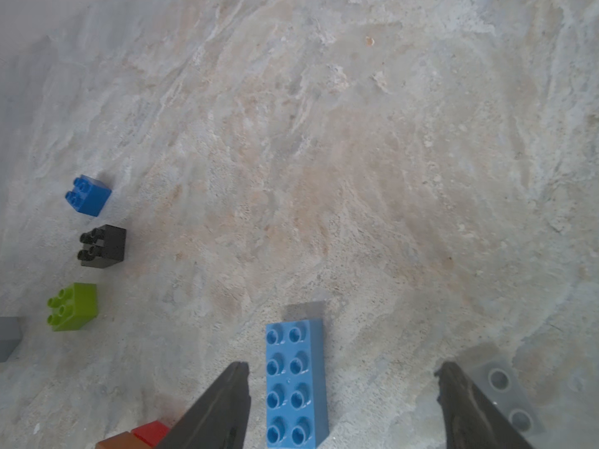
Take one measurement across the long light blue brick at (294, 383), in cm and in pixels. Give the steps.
Real size: about 3.6 cm
Edge pixels: (266, 384), (325, 383)
Size in the image = sqrt((325 - 266)^2 + (384 - 383)^2) = 59 px
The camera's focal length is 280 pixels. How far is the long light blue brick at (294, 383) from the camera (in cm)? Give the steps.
Depth = focal length * real size / size in the image = 280 * 3.6 / 59 = 17.1 cm
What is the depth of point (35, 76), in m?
0.504
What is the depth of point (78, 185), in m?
0.313
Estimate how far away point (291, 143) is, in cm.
24.4
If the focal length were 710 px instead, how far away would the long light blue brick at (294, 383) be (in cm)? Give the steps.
Depth = focal length * real size / size in the image = 710 * 3.6 / 59 = 43.3 cm
